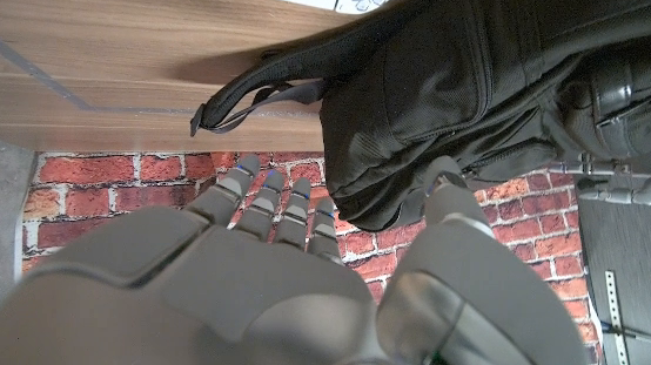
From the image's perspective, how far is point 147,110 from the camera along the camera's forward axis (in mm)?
443

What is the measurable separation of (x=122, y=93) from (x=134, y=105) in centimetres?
4.3

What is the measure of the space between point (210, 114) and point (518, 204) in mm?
1018

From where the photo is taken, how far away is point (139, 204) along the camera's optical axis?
25.43 inches

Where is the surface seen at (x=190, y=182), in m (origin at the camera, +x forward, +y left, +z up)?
(0.688, 0.356, 0.000)

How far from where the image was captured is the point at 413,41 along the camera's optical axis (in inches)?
8.82

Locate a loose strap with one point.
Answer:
[252, 85]

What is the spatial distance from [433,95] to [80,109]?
51.7cm

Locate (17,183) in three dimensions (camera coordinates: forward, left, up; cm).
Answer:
(53.7, 64.0, -0.2)

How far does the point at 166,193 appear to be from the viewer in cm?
66.8

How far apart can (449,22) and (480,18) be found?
2.1 cm

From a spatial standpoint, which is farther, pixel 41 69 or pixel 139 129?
pixel 139 129

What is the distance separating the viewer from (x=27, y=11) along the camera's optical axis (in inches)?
8.82

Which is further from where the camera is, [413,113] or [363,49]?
[363,49]

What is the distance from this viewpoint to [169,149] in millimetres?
665

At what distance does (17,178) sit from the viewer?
1.763ft

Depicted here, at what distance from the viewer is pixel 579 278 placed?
911 mm

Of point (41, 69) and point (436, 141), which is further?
point (41, 69)
